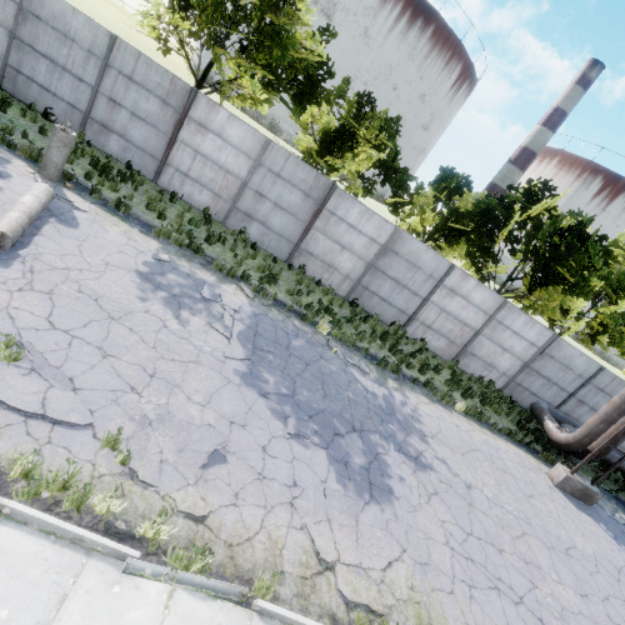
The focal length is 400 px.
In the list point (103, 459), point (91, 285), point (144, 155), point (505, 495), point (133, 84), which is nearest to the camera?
point (103, 459)

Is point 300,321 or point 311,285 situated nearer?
point 300,321

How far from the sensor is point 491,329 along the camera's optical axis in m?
17.2

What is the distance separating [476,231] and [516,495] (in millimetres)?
11973

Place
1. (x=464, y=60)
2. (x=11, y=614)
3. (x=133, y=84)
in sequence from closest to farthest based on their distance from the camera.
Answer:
(x=11, y=614), (x=133, y=84), (x=464, y=60)

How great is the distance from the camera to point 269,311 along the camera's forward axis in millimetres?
11932

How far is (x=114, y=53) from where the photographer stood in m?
13.6

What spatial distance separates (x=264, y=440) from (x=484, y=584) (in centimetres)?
502

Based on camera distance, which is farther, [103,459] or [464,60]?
[464,60]

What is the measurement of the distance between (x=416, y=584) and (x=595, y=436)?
407 inches

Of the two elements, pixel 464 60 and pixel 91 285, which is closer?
pixel 91 285

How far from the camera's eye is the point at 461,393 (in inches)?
601

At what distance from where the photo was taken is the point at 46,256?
27.2 feet

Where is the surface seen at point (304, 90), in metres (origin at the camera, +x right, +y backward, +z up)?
(-0.31, -16.39, 9.14)

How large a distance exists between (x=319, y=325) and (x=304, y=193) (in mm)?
5584

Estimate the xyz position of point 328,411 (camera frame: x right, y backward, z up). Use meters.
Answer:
(0.38, -9.35, -2.31)

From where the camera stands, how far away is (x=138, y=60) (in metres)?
13.6

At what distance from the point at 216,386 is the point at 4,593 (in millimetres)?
4311

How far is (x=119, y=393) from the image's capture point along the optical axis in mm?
6508

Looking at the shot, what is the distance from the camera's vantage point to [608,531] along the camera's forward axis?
12705 millimetres

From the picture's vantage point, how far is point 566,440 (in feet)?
45.5

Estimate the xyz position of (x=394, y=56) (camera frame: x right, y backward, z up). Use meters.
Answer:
(14.03, -67.10, 43.53)

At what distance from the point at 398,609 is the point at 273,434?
3.41 m
